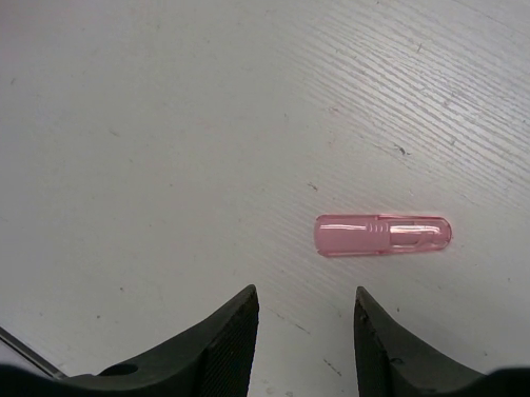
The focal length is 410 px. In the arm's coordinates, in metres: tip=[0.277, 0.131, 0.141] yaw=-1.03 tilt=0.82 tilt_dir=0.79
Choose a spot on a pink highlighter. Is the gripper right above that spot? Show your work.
Pink highlighter: at (341, 235)
Where the gripper would land: (361, 257)
Error right in the picture ≈ -0.012 m
Error up in the picture ≈ 0.014 m
Picture right, in the arm's axes = (cos(yaw), sin(yaw)) = (cos(-1.03), sin(-1.03)) = (0.515, -0.857)
Picture up, in the arm's axes = (-sin(yaw), cos(yaw)) = (0.857, 0.515)
Move = error right × picture right + error up × picture up = -0.012 × (0.515, -0.857) + 0.014 × (0.857, 0.515) = (0.006, 0.017) m
New position = tip + move = (0.277, 0.131) + (0.006, 0.017) = (0.283, 0.148) m
Length of the move = √(0.006² + 0.017²) = 0.018 m
Lined up (within 0.02 m)? 0.018 < 0.02, so yes
